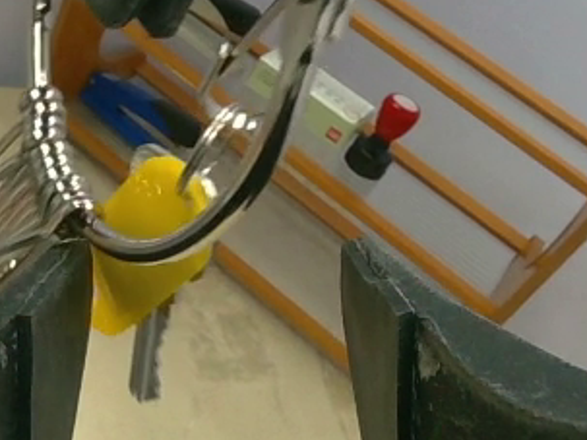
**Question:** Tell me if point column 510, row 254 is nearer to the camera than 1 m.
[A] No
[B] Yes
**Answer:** [B] Yes

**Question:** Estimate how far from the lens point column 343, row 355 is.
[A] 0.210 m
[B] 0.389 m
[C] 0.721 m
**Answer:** [C] 0.721 m

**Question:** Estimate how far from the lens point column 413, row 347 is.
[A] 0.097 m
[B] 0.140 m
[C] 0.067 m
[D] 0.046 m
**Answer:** [A] 0.097 m

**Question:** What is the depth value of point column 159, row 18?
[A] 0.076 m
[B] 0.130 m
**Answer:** [B] 0.130 m

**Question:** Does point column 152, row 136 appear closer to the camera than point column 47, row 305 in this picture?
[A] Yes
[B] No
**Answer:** [B] No

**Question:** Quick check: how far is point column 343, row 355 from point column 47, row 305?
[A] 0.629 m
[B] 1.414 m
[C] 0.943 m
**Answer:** [A] 0.629 m

